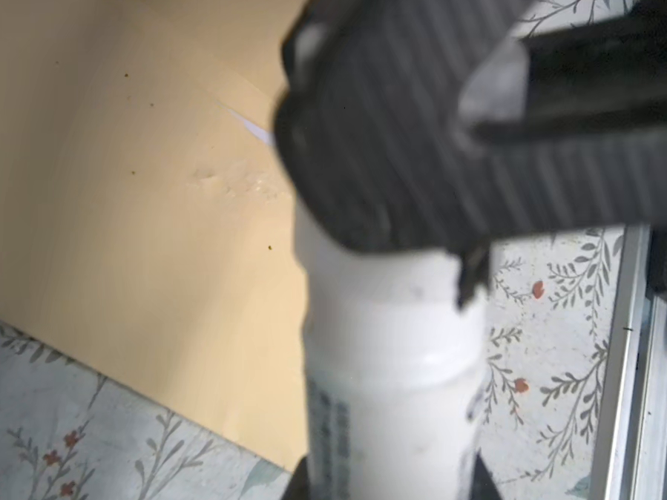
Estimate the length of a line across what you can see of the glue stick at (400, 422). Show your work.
Real size ≈ 2.2 cm
Endpoints: (309, 427), (481, 418)
Apparent size = √((481 - 309)² + (427 - 418)²) = 172 px
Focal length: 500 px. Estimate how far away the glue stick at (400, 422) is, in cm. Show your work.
Distance from the camera = focal length × real size / apparent size = 500 × 2.2 / 172 = 6.4 cm
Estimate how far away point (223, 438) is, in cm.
17.2
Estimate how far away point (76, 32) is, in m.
0.177
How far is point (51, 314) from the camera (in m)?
0.155
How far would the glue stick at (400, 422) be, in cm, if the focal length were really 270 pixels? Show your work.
Distance from the camera = focal length × real size / apparent size = 270 × 2.2 / 172 = 3.5 cm
